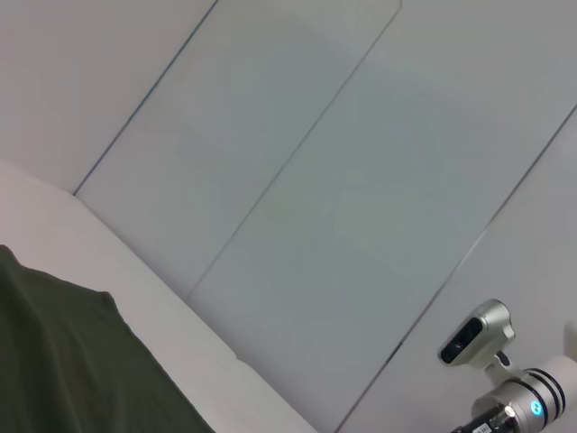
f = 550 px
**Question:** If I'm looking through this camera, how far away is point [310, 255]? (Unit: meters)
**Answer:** The depth is 1.01 meters.

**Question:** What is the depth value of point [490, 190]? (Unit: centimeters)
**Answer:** It's about 92 centimeters away.

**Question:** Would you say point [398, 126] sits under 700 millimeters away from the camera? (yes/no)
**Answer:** no

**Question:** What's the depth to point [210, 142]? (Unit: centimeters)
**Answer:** 116 centimeters.

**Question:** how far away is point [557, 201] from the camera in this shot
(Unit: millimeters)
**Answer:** 875 millimeters or so.

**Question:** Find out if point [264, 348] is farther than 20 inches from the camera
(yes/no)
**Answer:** yes

